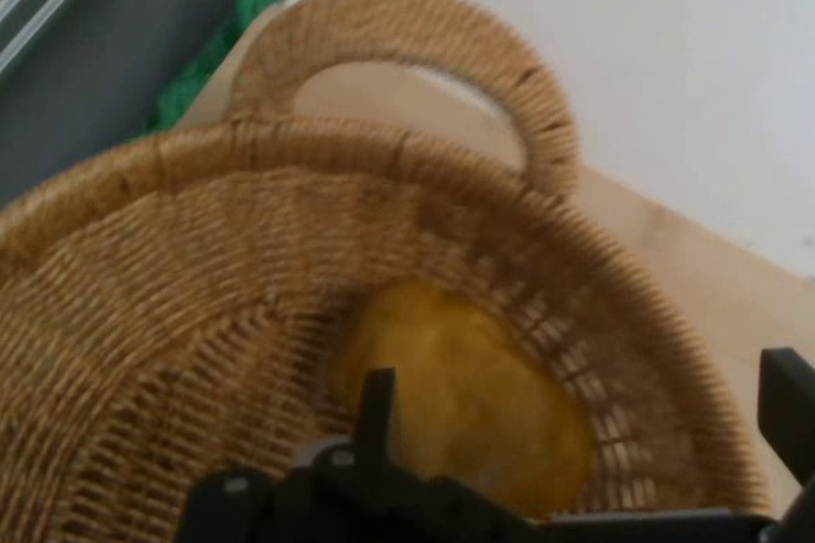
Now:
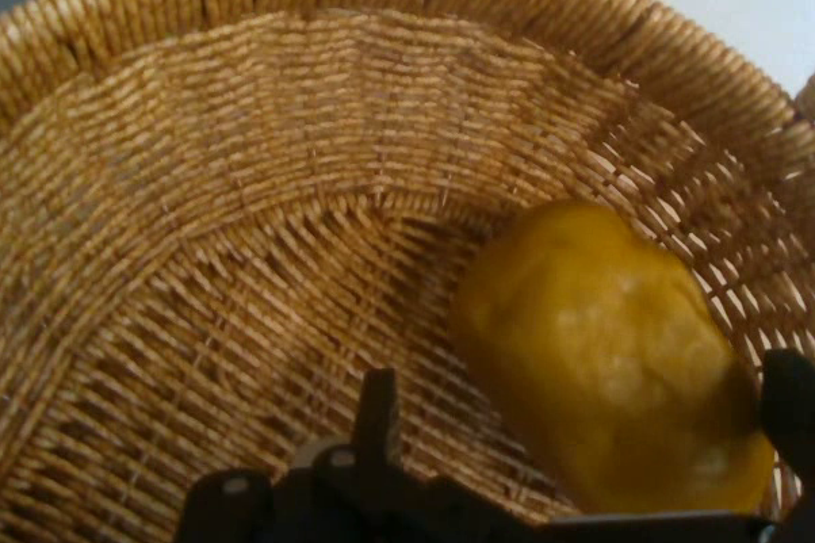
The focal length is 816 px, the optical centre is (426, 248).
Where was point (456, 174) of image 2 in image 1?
[329, 271]
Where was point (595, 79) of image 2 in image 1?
[395, 186]
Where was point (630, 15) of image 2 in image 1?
[391, 144]
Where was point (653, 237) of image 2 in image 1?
[486, 287]
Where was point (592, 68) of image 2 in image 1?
[391, 178]
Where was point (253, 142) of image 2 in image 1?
[165, 284]
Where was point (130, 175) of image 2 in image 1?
[76, 330]
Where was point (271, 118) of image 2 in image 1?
[174, 264]
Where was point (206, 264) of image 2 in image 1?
[148, 383]
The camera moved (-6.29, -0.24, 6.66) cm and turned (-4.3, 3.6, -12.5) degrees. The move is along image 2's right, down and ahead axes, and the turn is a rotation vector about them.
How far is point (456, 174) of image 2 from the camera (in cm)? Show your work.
Same point in image 1: (329, 271)
Lens distortion: small
Corrected for the turn = (329, 271) rotated by (4.3, -3.6, 12.5) degrees = (281, 183)
Shift in x = 281 - 456 = -175 px
Pixels from centre = 281 - 426 = -145 px
Depth = (focal length * move right - pixels from centre * move ahead) / shift = (816 * (-6.29) - (-145) * 6.66) / (-175) = (-5132.64 - (-965.7)) / (-175) = -4166.94 / (-175) = 23.8 cm
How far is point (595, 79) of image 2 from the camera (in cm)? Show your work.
Same point in image 1: (395, 186)
Lens distortion: small
Corrected for the turn = (395, 186) rotated by (4.3, -3.6, 12.5) degrees = (364, 113)
Shift in x = 364 - 595 = -231 px
Pixels from centre = 364 - 426 = -62 px
Depth = (focal length * move right - pixels from centre * move ahead) / shift = (816 * (-6.29) - (-62) * 6.66) / (-231) = (-5132.64 - (-412.92)) / (-231) = -4719.72 / (-231) = 20.4 cm
